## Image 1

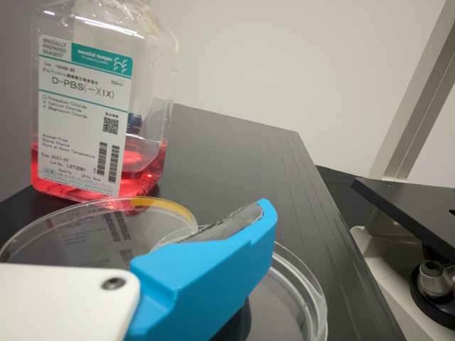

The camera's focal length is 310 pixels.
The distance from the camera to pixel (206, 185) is twenty-five centimetres.
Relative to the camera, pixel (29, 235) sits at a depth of fifteen centimetres.
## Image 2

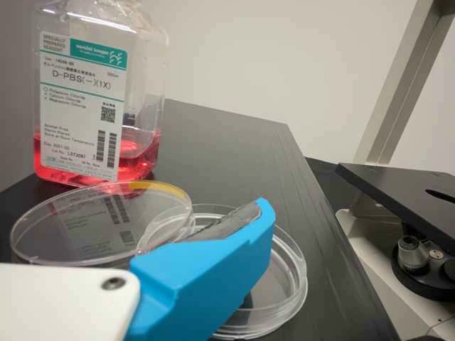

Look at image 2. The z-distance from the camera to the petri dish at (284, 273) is seventeen centimetres.
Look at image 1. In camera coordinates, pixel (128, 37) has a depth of sixteen centimetres.
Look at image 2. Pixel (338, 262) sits nineteen centimetres from the camera.
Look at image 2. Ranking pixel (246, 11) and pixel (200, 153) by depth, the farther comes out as pixel (246, 11).
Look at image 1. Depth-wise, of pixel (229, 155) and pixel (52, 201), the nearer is pixel (52, 201).
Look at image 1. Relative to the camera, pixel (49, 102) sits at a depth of seventeen centimetres.
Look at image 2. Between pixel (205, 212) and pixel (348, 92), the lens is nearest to pixel (205, 212).
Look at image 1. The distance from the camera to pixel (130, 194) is twenty centimetres.
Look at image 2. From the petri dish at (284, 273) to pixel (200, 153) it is seventeen centimetres.
